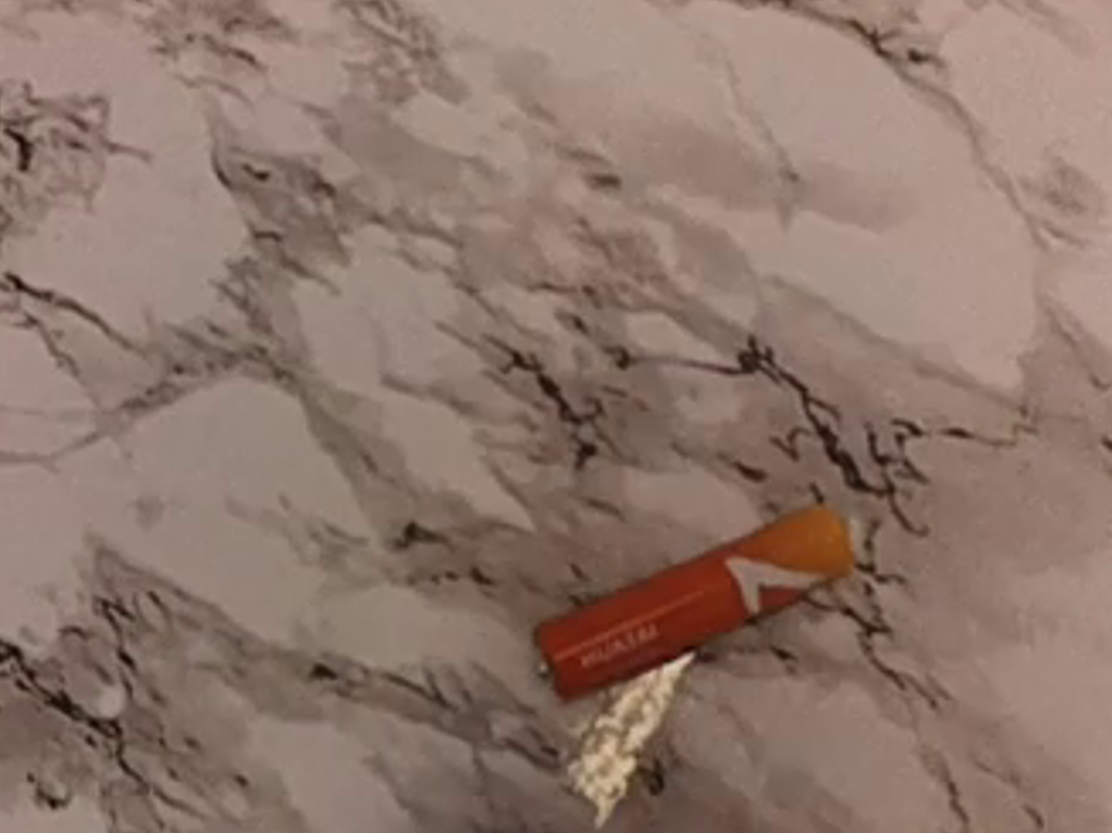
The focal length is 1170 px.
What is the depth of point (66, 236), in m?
0.17
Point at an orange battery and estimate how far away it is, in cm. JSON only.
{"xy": [634, 630], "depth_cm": 14.6}
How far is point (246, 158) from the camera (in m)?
0.18
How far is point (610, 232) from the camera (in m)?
0.17
